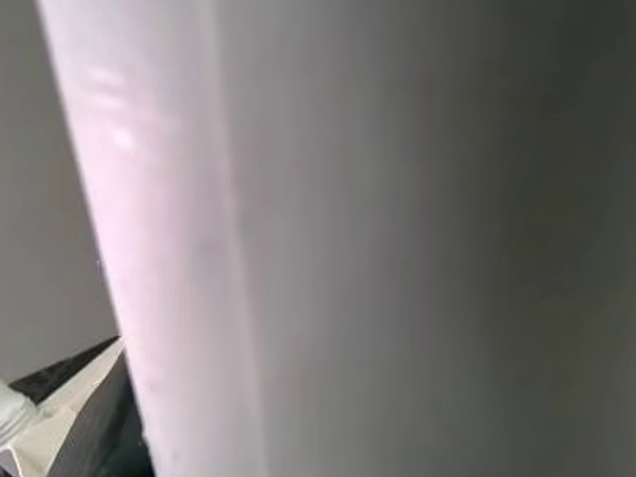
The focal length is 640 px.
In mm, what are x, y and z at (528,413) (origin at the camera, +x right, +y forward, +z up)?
(18, 53, -15)

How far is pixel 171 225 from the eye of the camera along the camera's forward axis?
5.0 centimetres

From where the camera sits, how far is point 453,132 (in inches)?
1.67

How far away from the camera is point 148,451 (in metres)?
0.064

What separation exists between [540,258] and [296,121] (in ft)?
0.067

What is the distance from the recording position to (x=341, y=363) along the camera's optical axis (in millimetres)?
50

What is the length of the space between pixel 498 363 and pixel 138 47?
0.120 feet

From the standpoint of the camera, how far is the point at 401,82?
0.135 feet

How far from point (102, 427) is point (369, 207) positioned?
4.0 centimetres

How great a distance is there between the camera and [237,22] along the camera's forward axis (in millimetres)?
42

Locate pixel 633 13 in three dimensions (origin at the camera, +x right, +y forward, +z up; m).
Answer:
(0.021, 0.041, 0.015)

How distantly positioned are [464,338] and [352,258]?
1.1cm

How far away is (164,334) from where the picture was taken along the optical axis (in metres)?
0.056

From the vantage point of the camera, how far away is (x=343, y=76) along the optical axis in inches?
1.64

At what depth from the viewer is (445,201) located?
4.4 centimetres

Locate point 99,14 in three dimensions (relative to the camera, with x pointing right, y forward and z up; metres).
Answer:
(-0.016, 0.047, 0.017)
